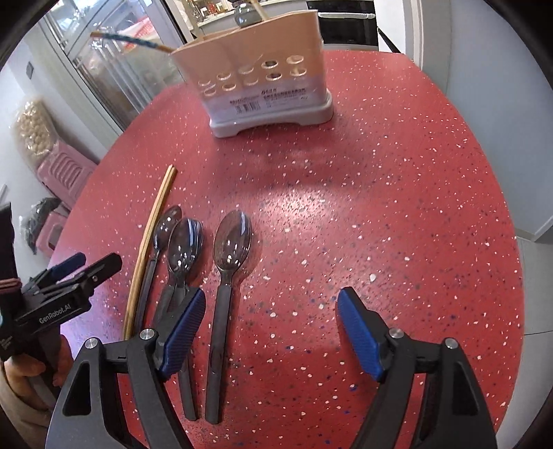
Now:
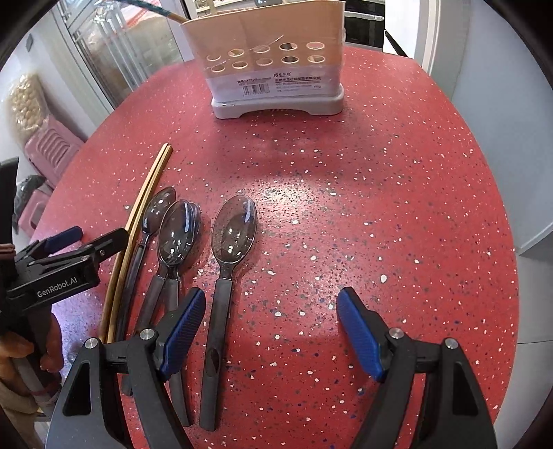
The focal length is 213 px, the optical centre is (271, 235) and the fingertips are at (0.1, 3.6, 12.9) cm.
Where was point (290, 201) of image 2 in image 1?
[283, 211]
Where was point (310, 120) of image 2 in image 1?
[301, 131]
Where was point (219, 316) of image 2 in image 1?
[221, 318]
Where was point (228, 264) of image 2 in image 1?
[227, 271]
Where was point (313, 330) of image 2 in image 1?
[305, 328]
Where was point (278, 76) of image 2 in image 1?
[265, 92]
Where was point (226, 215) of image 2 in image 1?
[226, 228]
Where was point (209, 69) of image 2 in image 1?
[202, 93]
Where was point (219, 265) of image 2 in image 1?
[221, 273]
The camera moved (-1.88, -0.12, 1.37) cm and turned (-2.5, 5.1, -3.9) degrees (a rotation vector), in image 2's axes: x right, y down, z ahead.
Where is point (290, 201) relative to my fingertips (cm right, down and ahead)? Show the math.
Same point in image 1: (283, 211)
Lens distortion: small
Without the rotation = (283, 211) rotated by (2.5, -5.1, 3.9) degrees = (266, 202)
Disparity in x = 266 - 290 = -24 px
Pixels from centre = 266 - 271 = -5 px
Depth = (focal length * move right - pixels from centre * move ahead) / disparity = (213 * (-1.88) - (-5) * 1.37) / (-24) = (-400.44 - (-6.85)) / (-24) = -393.59 / (-24) = 16.4 cm
Right of the camera = (x - centre x) * depth / focal length = (290 - 271) * 16.4 / 213 = 1.5 cm
Down from the camera = (y - centre y) * depth / focal length = (201 - 235) * 16.4 / 213 = -2.6 cm
From the fingertips = (right, down, depth) - fingertips = (1.5, -2.6, 16.4) - (0.1, 3.6, 12.9) = (1.4, -6.2, 3.5) cm
Would the fingertips close on that exact spot? no
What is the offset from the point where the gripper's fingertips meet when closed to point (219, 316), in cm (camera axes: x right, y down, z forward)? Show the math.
Same point in image 1: (221, 318)
Lens distortion: small
Without the rotation = (221, 318) rotated by (2.5, -5.1, 3.9) degrees = (196, 305)
Disparity in x = 196 - 219 = -23 px
Pixels from centre = 196 - 271 = -75 px
Depth = (focal length * move right - pixels from centre * move ahead) / disparity = (213 * (-1.88) - (-75) * 1.37) / (-23) = (-400.44 - (-102.75)) / (-23) = -297.69 / (-23) = 12.9 cm
Right of the camera ~ -3.3 cm
Down from the camera ~ 5.3 cm
From the fingertips = (right, down, depth) - fingertips = (-3.3, 5.3, 12.9) - (0.1, 3.6, 12.9) = (-3.4, 1.7, 0.0) cm
Would the fingertips close on that exact spot? maybe
